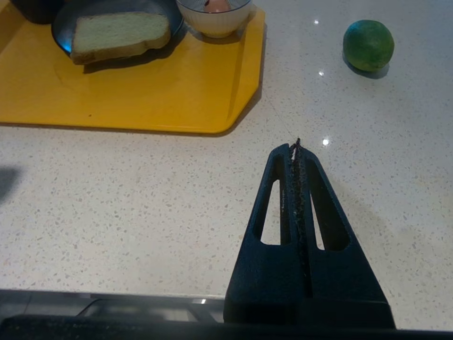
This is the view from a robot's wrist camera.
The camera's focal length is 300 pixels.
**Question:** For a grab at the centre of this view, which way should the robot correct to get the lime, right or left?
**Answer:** right

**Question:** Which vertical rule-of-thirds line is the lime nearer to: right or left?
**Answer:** right

